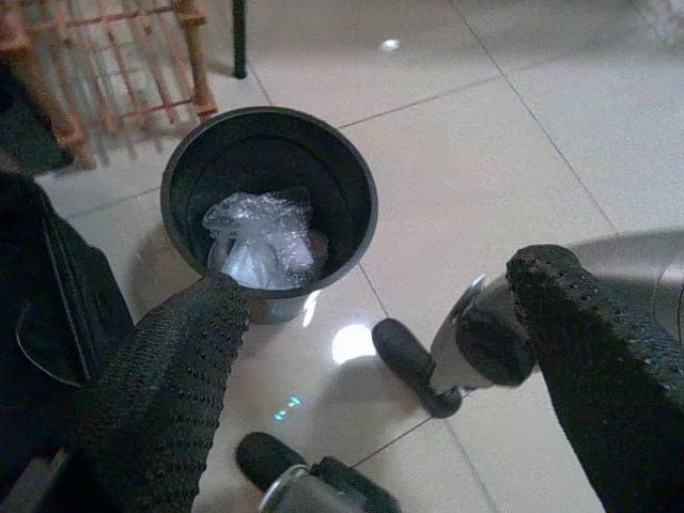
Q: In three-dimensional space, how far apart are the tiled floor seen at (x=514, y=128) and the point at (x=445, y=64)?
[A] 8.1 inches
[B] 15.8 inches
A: A
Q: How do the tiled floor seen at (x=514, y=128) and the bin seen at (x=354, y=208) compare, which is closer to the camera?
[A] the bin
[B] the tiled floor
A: A
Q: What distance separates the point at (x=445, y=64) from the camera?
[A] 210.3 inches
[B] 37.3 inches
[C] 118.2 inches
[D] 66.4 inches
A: B
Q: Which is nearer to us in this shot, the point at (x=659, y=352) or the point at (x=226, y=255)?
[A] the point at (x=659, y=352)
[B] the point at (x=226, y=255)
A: A
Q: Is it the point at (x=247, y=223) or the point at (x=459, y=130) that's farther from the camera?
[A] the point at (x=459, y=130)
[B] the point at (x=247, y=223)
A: A
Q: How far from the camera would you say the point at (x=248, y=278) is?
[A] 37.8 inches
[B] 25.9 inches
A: B
